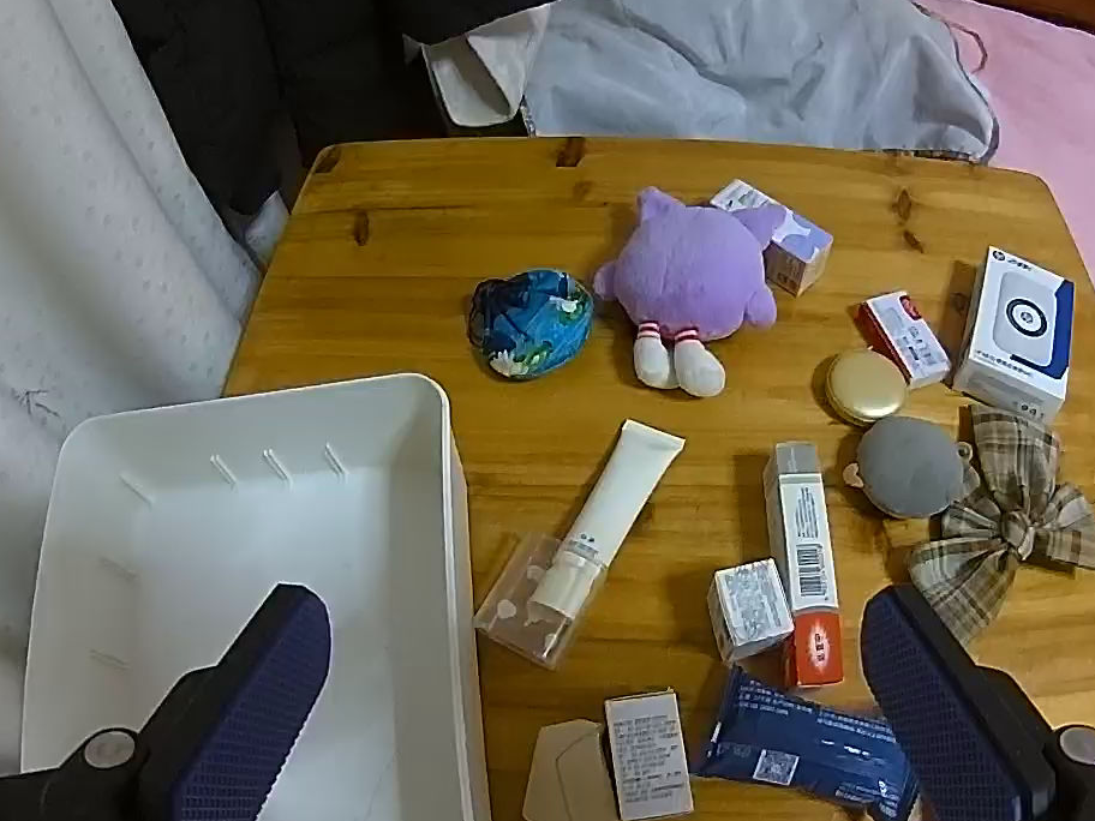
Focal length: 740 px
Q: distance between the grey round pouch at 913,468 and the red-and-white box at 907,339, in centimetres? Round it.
10 centimetres or so.
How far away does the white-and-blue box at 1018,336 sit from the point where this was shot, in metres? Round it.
About 0.43 metres.
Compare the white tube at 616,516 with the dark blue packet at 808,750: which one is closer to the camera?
The dark blue packet is nearer the lens.
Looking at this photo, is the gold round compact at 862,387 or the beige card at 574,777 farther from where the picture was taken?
The gold round compact is the more distant one.
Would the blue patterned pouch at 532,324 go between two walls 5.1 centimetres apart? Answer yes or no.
No
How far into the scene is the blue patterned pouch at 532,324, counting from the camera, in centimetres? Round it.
Depth: 44 centimetres.
